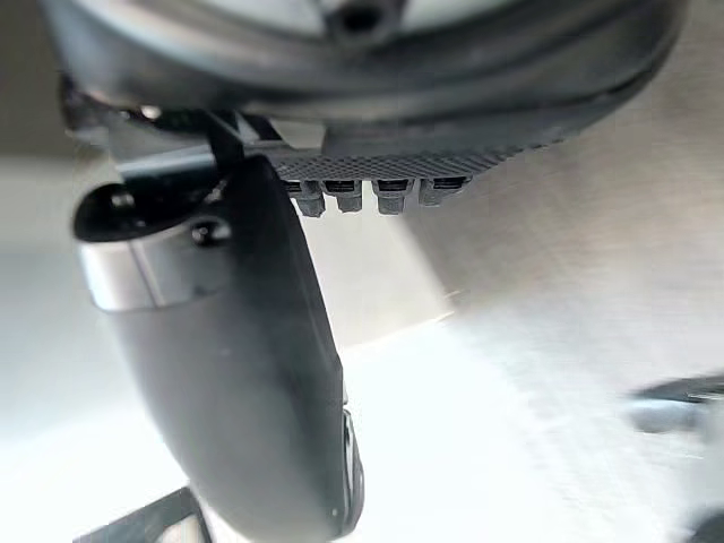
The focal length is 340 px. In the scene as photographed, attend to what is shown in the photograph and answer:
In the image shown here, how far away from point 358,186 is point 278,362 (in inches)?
2.77

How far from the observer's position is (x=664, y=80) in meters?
0.481

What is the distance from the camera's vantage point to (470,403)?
30.09 inches

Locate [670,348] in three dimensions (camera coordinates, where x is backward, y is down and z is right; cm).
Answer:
(-50.6, 10.7, 45.9)

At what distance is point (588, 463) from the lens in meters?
0.600

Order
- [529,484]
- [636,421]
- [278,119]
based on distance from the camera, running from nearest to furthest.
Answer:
[278,119]
[636,421]
[529,484]

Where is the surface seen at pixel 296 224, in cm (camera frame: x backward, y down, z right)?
(-6.5, -1.0, -1.3)

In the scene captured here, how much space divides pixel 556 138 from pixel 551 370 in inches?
26.53

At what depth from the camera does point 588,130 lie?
55.1 centimetres

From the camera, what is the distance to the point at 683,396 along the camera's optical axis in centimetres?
49.6

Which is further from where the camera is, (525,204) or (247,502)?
(525,204)

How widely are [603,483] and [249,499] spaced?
75.0 cm

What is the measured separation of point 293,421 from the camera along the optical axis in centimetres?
6.2

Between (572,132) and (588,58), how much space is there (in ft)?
0.057

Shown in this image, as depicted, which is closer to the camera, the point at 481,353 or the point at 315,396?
the point at 315,396

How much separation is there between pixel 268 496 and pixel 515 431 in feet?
2.491

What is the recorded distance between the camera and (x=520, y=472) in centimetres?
69.5

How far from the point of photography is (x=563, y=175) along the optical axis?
58.6 cm

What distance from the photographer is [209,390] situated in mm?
56

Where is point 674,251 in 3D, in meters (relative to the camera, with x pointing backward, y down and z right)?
(-0.493, -0.038, 0.453)

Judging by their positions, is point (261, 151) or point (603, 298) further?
point (603, 298)

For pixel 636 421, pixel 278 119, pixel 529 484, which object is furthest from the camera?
pixel 529 484

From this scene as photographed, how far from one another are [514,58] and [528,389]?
0.729 metres
